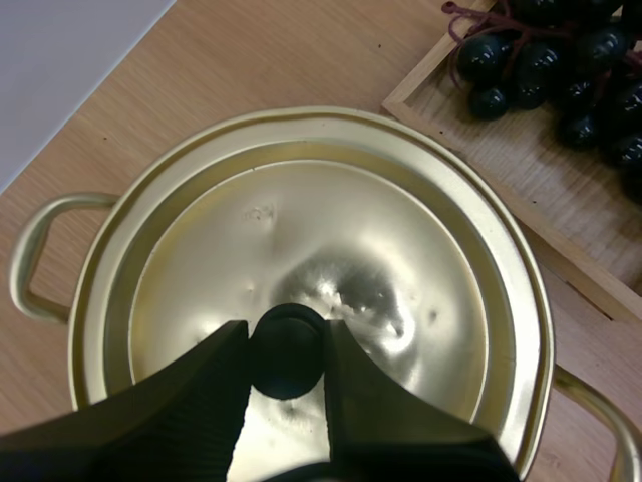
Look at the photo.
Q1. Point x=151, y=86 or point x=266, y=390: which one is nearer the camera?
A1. point x=266, y=390

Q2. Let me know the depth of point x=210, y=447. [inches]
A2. 3.5

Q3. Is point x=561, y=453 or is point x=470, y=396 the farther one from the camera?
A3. point x=561, y=453

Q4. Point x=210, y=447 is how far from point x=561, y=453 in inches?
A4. 7.4

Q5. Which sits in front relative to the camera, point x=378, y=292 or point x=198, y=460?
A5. point x=198, y=460

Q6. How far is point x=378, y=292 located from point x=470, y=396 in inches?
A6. 1.9

